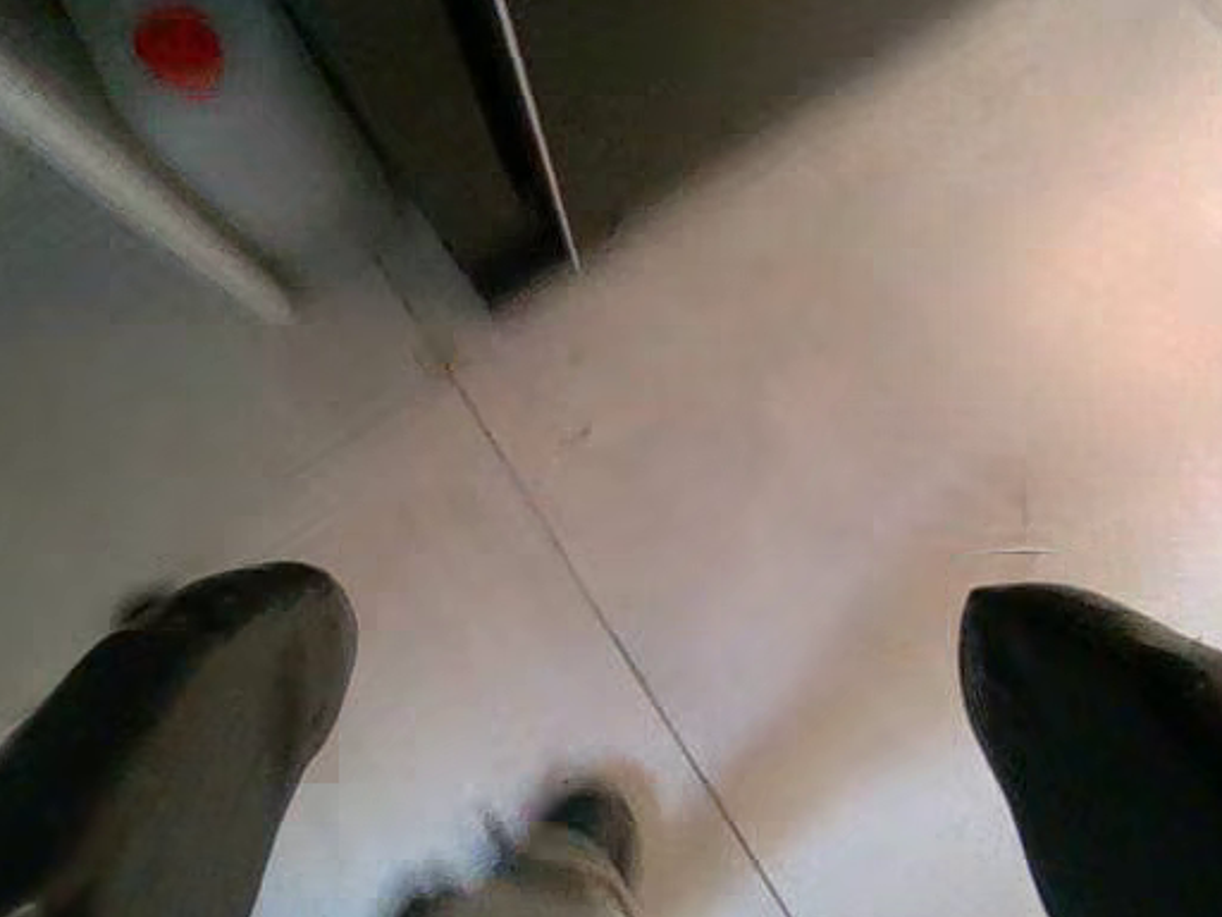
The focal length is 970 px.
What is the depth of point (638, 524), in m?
0.65
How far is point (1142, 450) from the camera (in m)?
0.61
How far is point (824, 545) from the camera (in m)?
0.63
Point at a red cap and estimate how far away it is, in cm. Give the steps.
Pixel: (177, 44)
Endpoints: (134, 50), (220, 50)
Size in pixels = 220 - 134 = 86 px
True size ~ 4.1 cm
Depth = focal length * true size / size in pixels = 970 * 4.1 / 86 = 46.2 cm
